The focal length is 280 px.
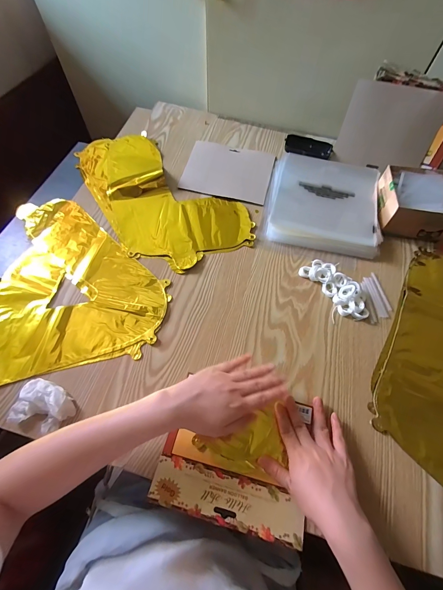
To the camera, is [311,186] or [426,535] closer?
[426,535]

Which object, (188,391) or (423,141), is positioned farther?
(423,141)

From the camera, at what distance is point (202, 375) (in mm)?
364

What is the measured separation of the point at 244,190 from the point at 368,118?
0.997 feet

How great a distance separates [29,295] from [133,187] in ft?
0.98

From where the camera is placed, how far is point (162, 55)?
3.372 ft

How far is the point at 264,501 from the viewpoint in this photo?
13.82 inches

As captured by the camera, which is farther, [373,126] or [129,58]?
[129,58]

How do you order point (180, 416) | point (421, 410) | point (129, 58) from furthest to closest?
point (129, 58) → point (421, 410) → point (180, 416)

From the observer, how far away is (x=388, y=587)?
0.27 m

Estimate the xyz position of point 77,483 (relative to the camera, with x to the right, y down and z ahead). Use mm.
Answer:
(-160, 208, 306)

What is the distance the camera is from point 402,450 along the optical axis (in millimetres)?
387

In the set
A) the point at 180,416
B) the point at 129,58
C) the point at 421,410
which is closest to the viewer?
the point at 180,416

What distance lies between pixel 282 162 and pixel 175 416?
0.58 metres

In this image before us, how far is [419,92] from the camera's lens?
0.55m

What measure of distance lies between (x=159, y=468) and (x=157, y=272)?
0.31 m

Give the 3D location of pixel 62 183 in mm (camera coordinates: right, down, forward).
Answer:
(-379, -265, 661)

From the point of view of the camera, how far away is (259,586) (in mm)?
376

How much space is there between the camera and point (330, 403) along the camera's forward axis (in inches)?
16.23

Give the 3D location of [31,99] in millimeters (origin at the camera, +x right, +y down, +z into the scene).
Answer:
(-618, -640, 904)

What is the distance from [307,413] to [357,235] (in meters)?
0.35

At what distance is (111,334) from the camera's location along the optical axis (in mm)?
454

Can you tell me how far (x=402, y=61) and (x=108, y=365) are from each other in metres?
0.84
